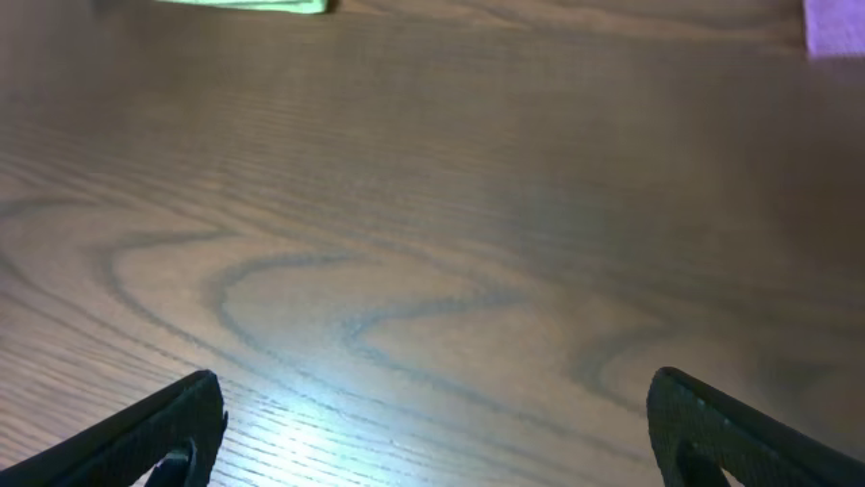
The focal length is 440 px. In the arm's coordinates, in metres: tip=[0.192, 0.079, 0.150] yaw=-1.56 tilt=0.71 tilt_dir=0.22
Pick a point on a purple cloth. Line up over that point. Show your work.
Purple cloth: at (835, 35)
Going straight down, the gripper lands at: (477, 376)
Gap right in the image ~ 0.210 m
Gap up in the image ~ 0.191 m
Image right, in the arm's axes = (cos(yaw), sin(yaw)) = (cos(-1.56), sin(-1.56)) = (0.011, -1.000)
Image up, in the arm's axes = (-sin(yaw), cos(yaw)) = (1.000, 0.011)
Move = gap right * image right + gap up * image up = 0.210 * (0.011, -1.000) + 0.191 * (1.000, 0.011) = (0.193, -0.208) m
Goal = tip + move = (0.192, 0.079) + (0.193, -0.208) = (0.385, -0.129) m
Length of the move = sqrt(0.193**2 + (-0.208)**2) = 0.284 m
Lined up already (within 0.02 m)? 0.284 >= 0.02, so no
